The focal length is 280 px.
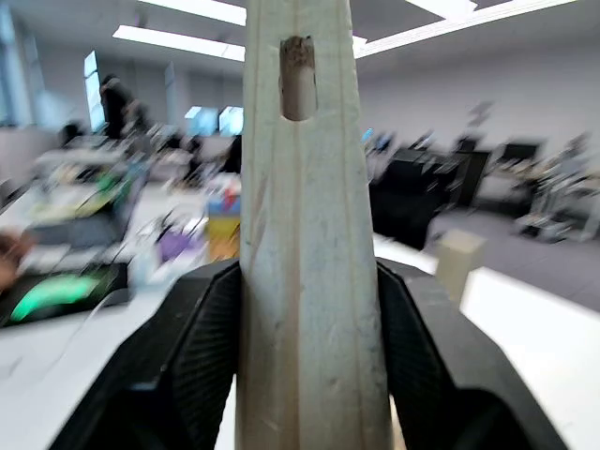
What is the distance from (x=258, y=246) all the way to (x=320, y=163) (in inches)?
1.26

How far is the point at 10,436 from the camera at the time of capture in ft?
0.96

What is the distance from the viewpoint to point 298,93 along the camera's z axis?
0.10 metres

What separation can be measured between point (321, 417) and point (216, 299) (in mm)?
39

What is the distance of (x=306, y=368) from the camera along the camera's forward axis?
0.242ft

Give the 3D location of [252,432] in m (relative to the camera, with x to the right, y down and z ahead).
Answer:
(-0.014, 0.048, 0.073)

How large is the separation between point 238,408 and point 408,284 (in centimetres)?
5.7

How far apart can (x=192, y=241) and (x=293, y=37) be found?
1.921 ft

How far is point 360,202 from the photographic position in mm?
85

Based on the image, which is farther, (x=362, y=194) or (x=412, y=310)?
(x=362, y=194)

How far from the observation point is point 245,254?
0.08m

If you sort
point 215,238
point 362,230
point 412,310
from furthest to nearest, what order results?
point 215,238 → point 362,230 → point 412,310

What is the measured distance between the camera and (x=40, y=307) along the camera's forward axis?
19.13 inches

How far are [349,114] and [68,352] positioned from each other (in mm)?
511

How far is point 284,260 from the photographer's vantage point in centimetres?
8.1

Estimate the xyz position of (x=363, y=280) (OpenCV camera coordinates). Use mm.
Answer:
(16, 10, 79)

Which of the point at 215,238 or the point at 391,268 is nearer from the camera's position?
the point at 391,268

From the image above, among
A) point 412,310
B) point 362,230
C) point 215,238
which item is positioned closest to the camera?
point 412,310

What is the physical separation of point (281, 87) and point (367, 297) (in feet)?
0.25

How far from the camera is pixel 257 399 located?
0.244 ft

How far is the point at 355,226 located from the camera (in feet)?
0.27

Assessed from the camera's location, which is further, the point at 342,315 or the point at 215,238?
the point at 215,238

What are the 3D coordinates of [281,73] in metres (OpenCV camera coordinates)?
(-0.008, -0.059, 0.098)
